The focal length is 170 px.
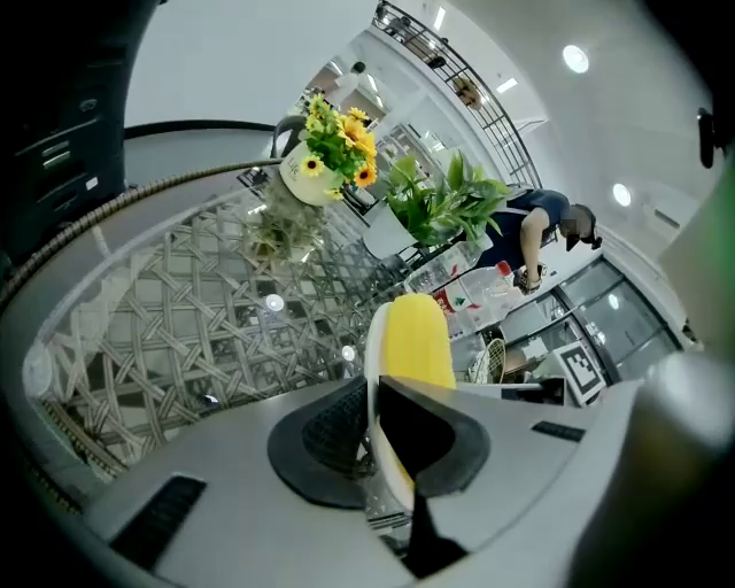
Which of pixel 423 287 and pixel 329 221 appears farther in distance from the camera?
pixel 423 287

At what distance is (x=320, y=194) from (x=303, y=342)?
0.818ft

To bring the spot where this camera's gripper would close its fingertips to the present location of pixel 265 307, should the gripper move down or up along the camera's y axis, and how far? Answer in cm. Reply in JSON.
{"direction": "up", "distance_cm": 4.0}

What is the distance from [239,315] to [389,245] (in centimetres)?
30.0

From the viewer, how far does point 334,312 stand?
234 mm

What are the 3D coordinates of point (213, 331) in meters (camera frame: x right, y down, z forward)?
(-0.130, 0.031, 0.114)

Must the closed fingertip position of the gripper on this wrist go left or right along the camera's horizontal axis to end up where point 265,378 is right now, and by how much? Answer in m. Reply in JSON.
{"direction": "left", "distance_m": 0.099}

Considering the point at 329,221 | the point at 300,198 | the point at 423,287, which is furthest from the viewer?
the point at 423,287

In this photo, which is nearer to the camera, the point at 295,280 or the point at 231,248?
the point at 231,248

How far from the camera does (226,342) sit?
119mm

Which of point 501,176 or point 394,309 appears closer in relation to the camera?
point 394,309

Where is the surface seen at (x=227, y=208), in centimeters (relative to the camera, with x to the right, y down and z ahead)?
(-17.7, -10.8, 16.8)

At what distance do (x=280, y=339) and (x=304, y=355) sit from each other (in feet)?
0.10

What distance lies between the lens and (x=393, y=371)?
11.5 centimetres

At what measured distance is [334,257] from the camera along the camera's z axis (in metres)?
0.29

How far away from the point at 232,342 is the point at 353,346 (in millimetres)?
145

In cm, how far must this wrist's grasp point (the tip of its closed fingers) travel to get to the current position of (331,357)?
10.1

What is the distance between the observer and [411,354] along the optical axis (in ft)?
0.39

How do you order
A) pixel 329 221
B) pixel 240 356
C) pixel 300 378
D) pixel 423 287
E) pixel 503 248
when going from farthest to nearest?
pixel 503 248
pixel 423 287
pixel 329 221
pixel 300 378
pixel 240 356

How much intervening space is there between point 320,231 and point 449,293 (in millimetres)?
284

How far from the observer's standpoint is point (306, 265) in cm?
23.4

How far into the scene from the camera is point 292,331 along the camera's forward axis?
173 millimetres

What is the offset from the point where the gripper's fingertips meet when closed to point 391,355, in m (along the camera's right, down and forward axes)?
(0.007, -0.010, 0.008)

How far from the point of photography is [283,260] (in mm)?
207

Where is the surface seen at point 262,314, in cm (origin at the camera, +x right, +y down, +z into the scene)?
(-10.7, 2.0, 15.7)

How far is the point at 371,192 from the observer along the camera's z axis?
4.282 feet

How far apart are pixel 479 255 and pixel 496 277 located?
0.07m
